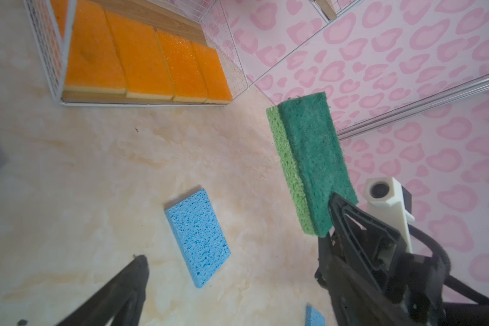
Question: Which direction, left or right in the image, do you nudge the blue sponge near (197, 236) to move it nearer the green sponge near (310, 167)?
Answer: Right

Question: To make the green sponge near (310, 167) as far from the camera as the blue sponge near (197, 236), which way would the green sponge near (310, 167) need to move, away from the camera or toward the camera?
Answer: Away from the camera

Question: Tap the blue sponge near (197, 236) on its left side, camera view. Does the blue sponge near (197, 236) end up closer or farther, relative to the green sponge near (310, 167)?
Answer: Closer

